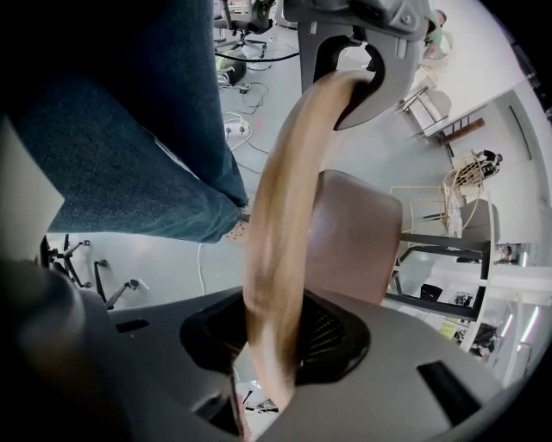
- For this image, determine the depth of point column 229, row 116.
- about 71.6 centimetres
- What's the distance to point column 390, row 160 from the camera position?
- about 94.4 centimetres
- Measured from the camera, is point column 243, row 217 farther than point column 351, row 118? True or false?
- true
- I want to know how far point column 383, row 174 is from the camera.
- about 90.5 centimetres
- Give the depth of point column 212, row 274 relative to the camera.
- about 63.8 centimetres
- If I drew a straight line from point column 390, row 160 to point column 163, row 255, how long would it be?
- about 196.6 centimetres
